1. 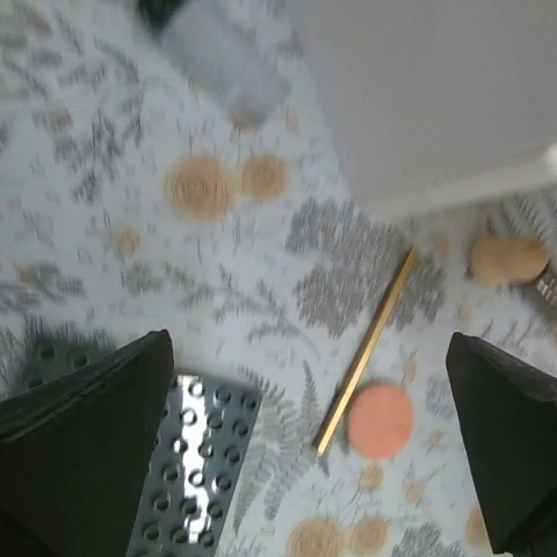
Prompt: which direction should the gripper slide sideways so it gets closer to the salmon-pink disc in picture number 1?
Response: right

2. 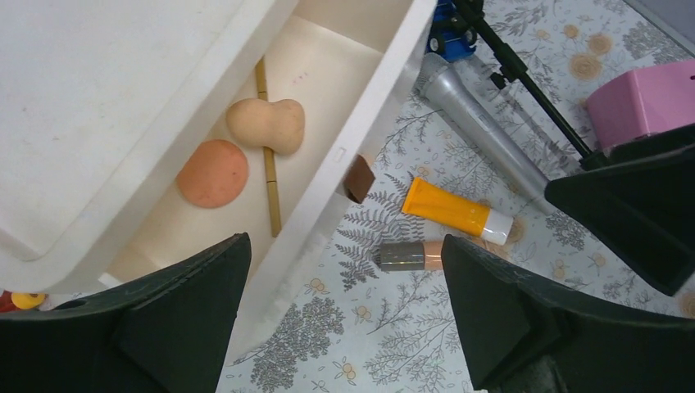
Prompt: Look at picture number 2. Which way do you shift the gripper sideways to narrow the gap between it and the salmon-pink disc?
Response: left

